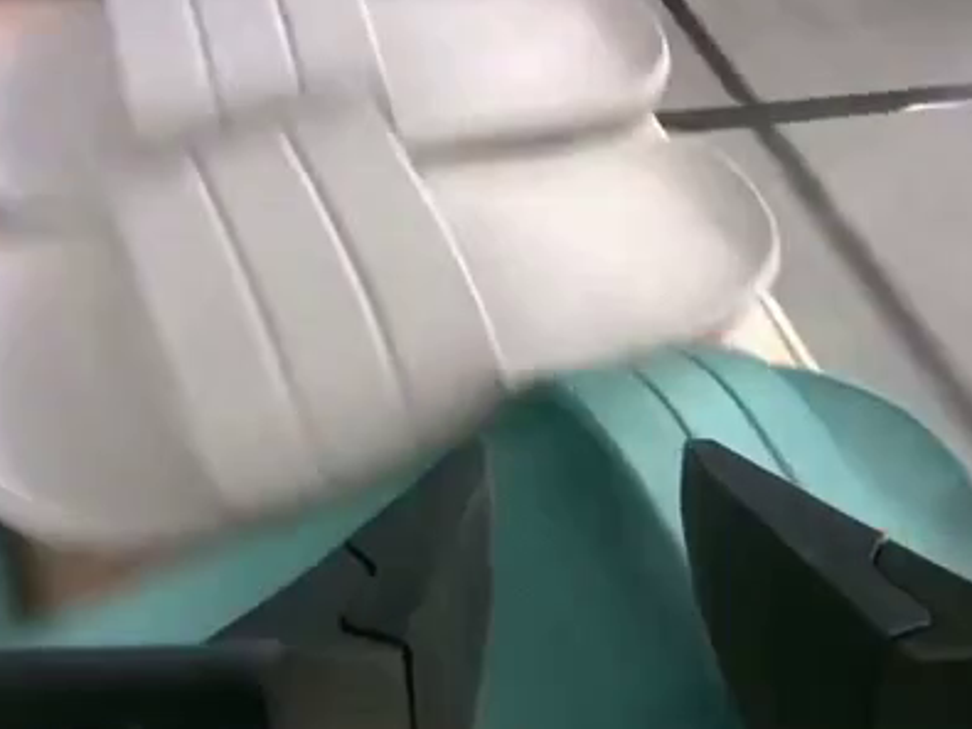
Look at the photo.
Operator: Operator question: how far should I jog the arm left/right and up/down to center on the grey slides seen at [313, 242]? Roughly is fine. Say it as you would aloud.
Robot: Left: six centimetres, then up: one centimetre
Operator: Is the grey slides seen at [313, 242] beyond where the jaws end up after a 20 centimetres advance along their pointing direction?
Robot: Nope
